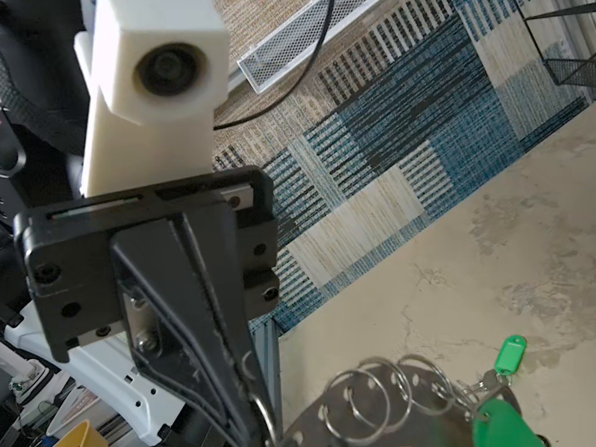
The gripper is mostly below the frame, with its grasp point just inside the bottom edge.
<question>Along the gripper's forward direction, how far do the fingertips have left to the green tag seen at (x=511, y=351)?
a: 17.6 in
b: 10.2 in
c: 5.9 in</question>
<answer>b</answer>
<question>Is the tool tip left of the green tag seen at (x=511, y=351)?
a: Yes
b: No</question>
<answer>a</answer>
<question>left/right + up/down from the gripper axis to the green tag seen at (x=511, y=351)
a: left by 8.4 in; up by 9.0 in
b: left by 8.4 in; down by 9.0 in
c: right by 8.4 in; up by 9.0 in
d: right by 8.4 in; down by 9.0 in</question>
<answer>d</answer>
